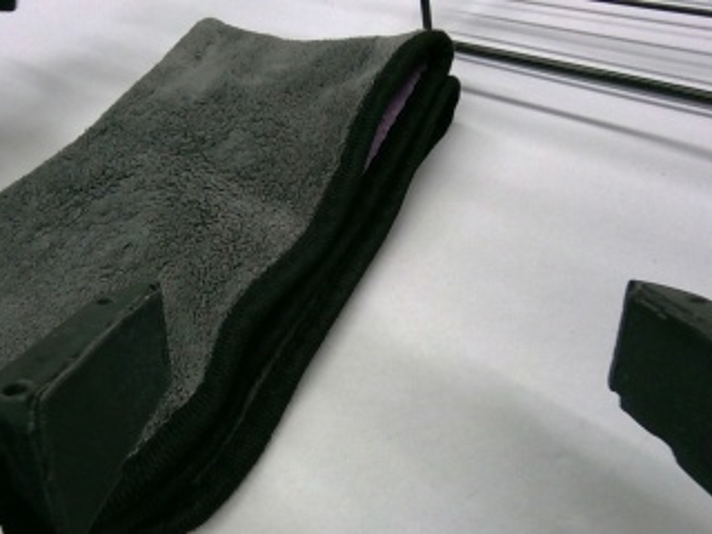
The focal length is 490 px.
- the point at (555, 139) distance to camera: 18.5 cm
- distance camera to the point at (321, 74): 19.5 cm
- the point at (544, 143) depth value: 18.5 cm
